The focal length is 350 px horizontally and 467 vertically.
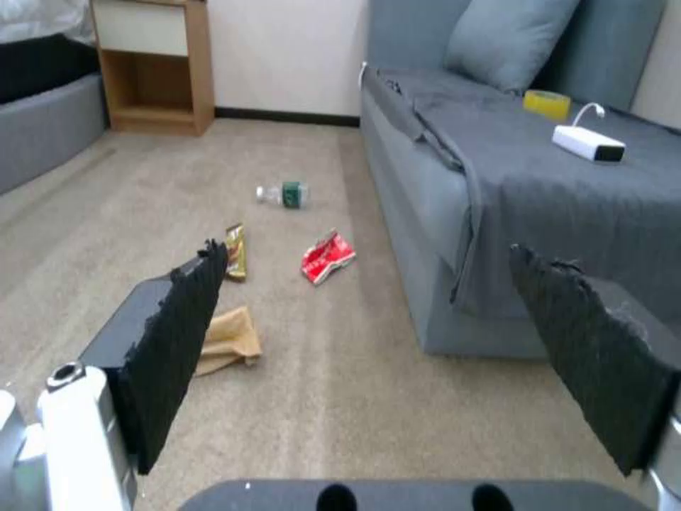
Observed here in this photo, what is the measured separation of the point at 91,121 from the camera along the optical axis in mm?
1481

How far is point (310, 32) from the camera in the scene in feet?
6.051

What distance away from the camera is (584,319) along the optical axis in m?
0.094

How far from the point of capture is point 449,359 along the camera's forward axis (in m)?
0.727

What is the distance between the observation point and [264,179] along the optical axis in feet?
4.461

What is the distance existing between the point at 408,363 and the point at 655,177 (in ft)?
1.698

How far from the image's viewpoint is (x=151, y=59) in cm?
180.6

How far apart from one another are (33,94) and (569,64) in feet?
6.232

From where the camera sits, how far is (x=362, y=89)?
157.0cm

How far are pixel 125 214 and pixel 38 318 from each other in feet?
1.306

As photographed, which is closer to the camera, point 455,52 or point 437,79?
point 437,79

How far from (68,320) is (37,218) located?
472 mm

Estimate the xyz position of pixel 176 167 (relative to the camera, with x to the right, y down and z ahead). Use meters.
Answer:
(-0.664, -0.269, 1.382)

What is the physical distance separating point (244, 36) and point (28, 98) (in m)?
0.974

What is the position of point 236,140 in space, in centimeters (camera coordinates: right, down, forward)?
(-51.3, -42.6, 168.5)

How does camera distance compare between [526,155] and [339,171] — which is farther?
[339,171]

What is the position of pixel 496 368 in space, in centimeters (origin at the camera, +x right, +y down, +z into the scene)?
(32.2, 17.5, 71.4)

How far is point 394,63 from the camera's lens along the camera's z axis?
5.741 ft

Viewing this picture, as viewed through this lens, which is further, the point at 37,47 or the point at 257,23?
the point at 257,23

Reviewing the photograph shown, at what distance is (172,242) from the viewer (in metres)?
0.970

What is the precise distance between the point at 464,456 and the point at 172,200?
3.447ft

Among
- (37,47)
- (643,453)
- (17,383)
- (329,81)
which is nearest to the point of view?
(643,453)

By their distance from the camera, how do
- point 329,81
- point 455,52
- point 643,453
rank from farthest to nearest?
point 329,81
point 455,52
point 643,453
